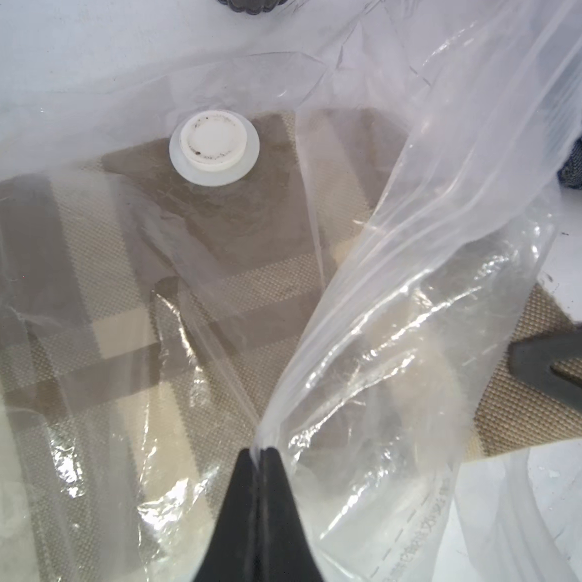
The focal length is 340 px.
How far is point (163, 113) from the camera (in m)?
0.307
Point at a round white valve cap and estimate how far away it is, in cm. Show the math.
Pixel: (214, 145)
Opposite edges: (169, 148), (258, 148)
Apparent size = 258 − 169 = 89 px
Physical size ≈ 7.3 cm
Depth = focal length × physical size ÷ apparent size = 340 × 7.3 ÷ 89 = 27.9 cm
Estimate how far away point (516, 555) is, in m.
0.266
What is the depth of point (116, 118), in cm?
30.4
